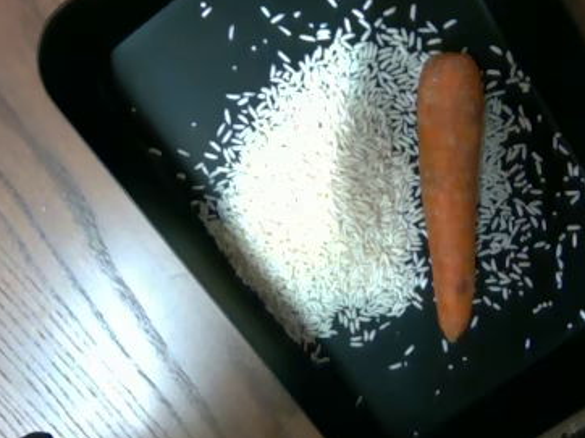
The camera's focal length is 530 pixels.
The longest measurement of the orange carrot is around 13 cm.
The black tray has a depth from the camera of 24 cm.
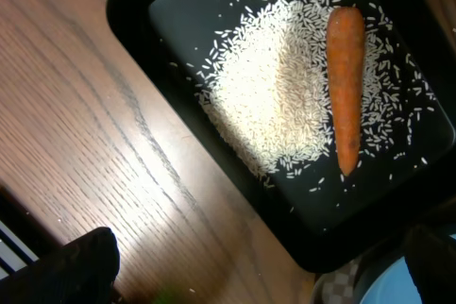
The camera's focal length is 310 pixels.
The orange carrot has a depth from the camera of 22 cm.
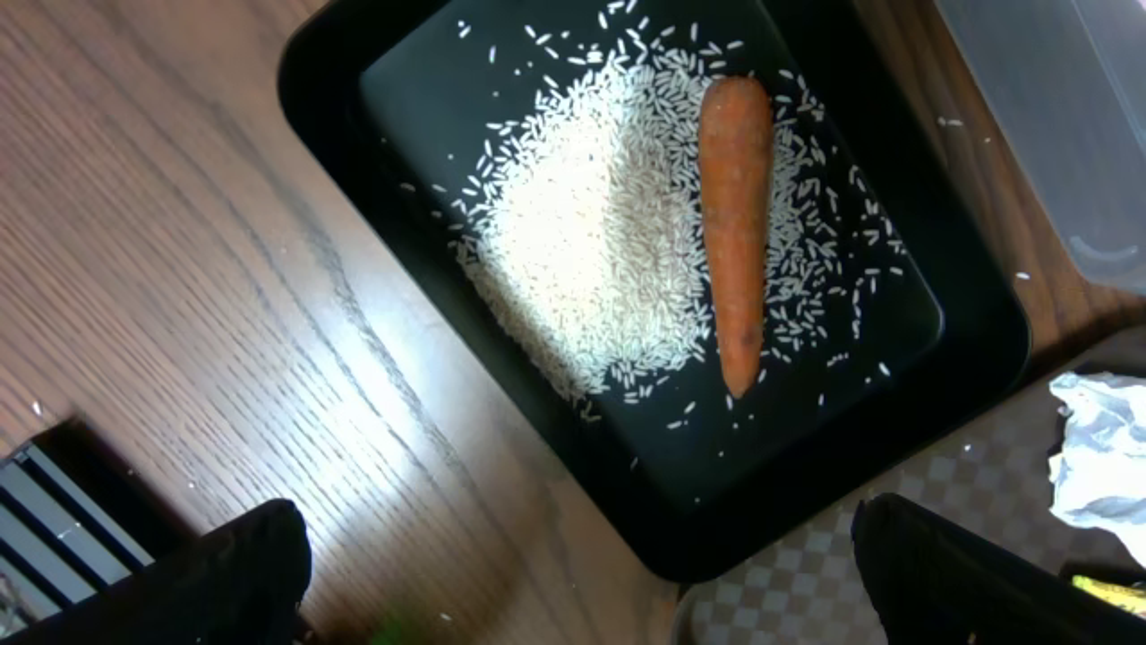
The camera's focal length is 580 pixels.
The orange carrot has a depth from the camera of 22 cm.
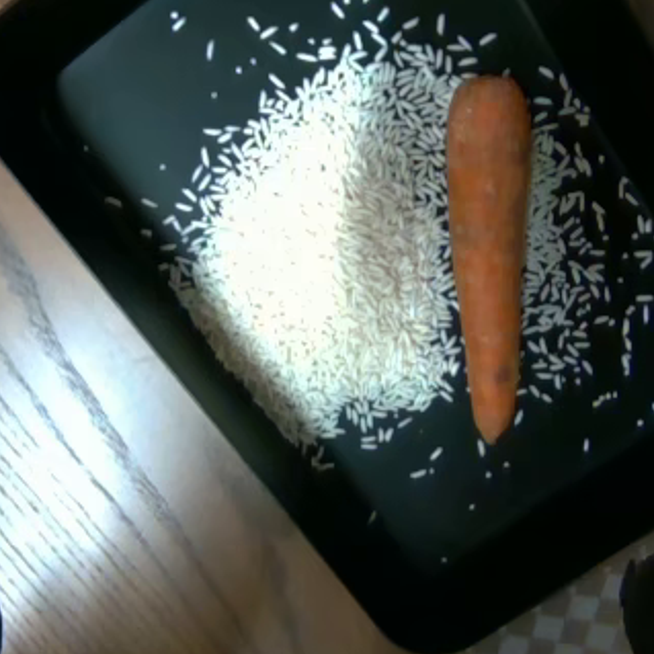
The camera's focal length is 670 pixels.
The black tray has a depth from the camera of 24 cm.
